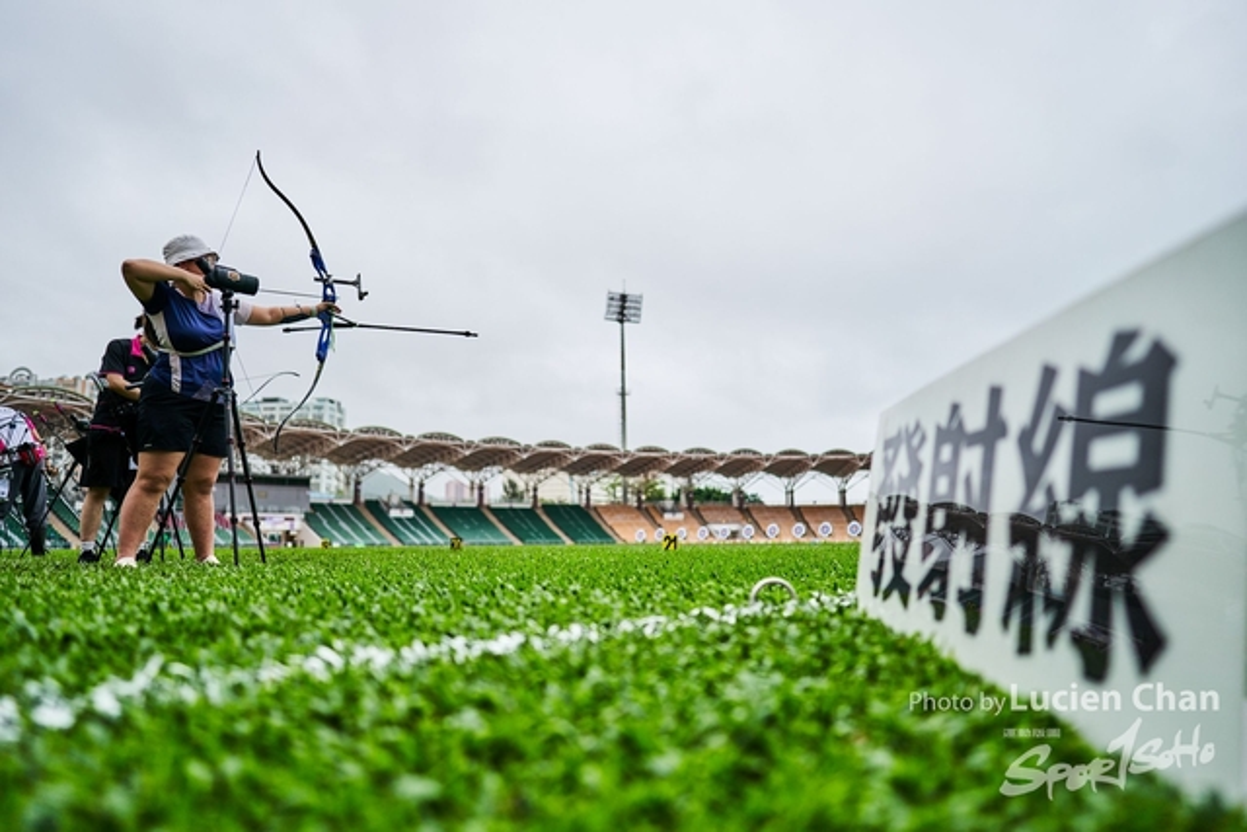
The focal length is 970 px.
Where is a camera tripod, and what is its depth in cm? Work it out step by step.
Position in the image: (232, 445)
Opposite edges: (230, 291), (234, 564)
Size in the image = sqrt((234 - 230)**2 + (564 - 291)**2) = 273 px
Actual size ~ 134.0 cm
Depth = focal length * actual size / size in the image = 970 * 134.0 / 273 = 476.1 cm
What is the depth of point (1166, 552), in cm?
198.6
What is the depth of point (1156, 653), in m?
1.992
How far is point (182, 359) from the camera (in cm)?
468.9
